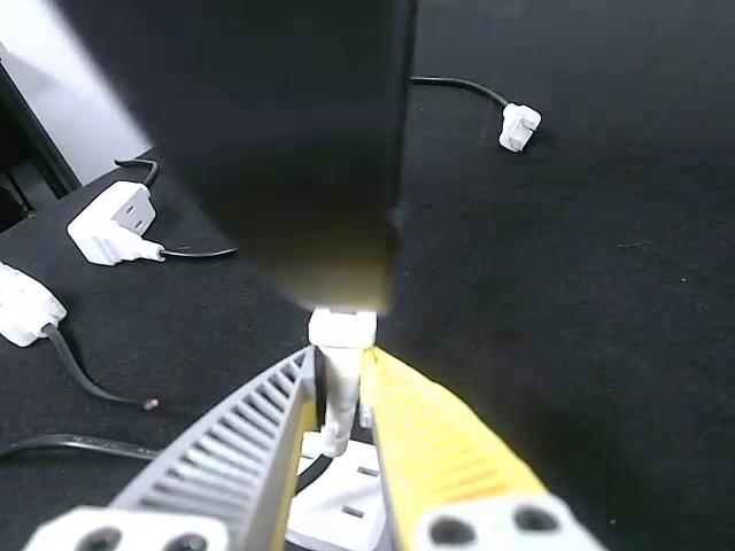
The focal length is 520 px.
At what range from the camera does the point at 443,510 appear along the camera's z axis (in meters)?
0.08

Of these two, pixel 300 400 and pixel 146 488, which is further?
pixel 300 400

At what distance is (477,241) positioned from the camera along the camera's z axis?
260 millimetres

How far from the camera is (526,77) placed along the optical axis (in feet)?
1.21

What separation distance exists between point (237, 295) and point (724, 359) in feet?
0.69

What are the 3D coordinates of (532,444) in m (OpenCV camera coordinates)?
(0.060, 0.060, 0.178)

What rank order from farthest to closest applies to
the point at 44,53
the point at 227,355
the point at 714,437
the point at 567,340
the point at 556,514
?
the point at 44,53 > the point at 227,355 > the point at 567,340 > the point at 714,437 > the point at 556,514

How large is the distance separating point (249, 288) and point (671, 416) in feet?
0.62

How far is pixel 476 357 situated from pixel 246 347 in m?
0.10

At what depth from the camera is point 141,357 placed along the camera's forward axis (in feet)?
0.82

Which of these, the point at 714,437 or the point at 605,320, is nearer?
the point at 714,437

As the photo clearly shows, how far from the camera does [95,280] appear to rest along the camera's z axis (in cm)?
30.1

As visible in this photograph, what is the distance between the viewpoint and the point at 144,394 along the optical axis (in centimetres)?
23.2

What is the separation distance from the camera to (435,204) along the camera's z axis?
0.29m

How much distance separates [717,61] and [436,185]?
0.673 feet

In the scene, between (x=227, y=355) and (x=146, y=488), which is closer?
(x=146, y=488)

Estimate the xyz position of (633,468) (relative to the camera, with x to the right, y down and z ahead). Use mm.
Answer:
(88, 63, 165)

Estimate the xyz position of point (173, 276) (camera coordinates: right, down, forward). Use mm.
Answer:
(-100, 4, 289)

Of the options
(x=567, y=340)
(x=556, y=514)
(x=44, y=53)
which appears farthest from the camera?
(x=44, y=53)

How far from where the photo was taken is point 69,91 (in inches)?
49.23

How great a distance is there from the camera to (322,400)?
0.12m

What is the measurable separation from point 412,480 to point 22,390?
236mm

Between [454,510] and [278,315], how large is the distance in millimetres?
183
